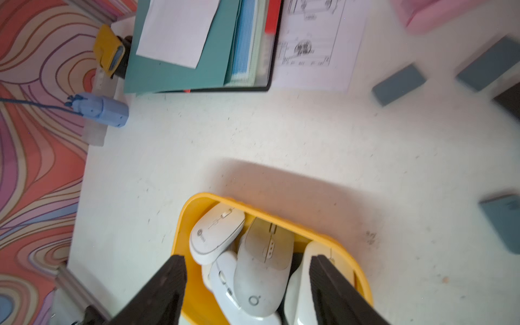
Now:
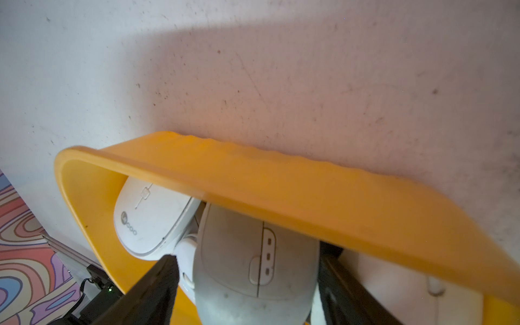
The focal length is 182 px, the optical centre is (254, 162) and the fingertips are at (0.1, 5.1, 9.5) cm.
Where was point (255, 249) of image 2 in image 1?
[266, 244]
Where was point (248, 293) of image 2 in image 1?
[261, 259]
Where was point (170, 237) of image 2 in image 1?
[220, 247]
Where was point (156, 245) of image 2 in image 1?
[212, 249]
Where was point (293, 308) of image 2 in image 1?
[278, 274]
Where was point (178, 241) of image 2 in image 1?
[221, 253]
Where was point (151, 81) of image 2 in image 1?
[229, 175]
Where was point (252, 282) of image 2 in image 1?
[263, 255]
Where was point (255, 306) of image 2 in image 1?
[263, 266]
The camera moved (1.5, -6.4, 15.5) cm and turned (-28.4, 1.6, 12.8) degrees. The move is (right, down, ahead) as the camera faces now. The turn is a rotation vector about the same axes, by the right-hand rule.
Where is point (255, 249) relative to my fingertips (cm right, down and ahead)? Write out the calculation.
Match in image 1: (266, 244)
Lens distortion: small
With the camera's turn undone = (266, 244) rotated by (28.4, -1.6, -12.8) degrees = (267, 146)
Shift in y = 146 − 249 = -103 px
Pixels from centre = 146 − 162 = -16 px
Depth = (focal length × move down − pixels from centre × move ahead) ÷ shift = (182 × (-6.4) − (-16) × 15.5) ÷ (-103) = (-1164.8 − (-248)) ÷ (-103) = -916.8 ÷ (-103) = 8.9 cm
Right of the camera ≈ 0.0 cm
Down from the camera ≈ 3.9 cm
Offset = (right, down, depth) − fingertips = (0.0, 3.9, 8.9) − (0.1, 5.1, 9.5) = (-0.1, -1.2, -0.6) cm
Between the fingers? maybe
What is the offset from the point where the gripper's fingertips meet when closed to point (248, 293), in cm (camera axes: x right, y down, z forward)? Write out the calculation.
Match in image 1: (261, 259)
Lens distortion: small
With the camera's turn undone = (261, 259) rotated by (28.4, -1.6, -12.8) degrees = (265, 159)
Shift in y = 159 − 293 = -134 px
Pixels from centre = 159 − 162 = -3 px
Depth = (focal length × move down − pixels from centre × move ahead) ÷ shift = (182 × (-6.4) − (-3) × 15.5) ÷ (-134) = (-1164.8 − (-46.5)) ÷ (-134) = -1118.3 ÷ (-134) = 8.3 cm
Right of the camera ≈ -0.3 cm
Down from the camera ≈ 5.5 cm
Offset = (right, down, depth) − fingertips = (-0.3, 5.5, 8.3) − (0.1, 5.1, 9.5) = (-0.4, 0.4, -1.2) cm
Between the fingers? yes
